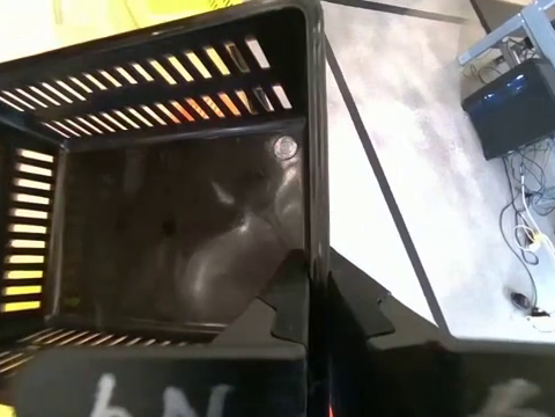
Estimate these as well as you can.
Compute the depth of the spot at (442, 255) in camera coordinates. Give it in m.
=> 1.887 m.
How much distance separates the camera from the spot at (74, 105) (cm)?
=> 18.8 cm.
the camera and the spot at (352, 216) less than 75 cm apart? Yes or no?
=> No.
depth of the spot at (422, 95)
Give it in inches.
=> 90.6 in.
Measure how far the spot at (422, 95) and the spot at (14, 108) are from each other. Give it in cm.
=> 243.5 cm.
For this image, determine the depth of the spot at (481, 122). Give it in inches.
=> 89.3 in.
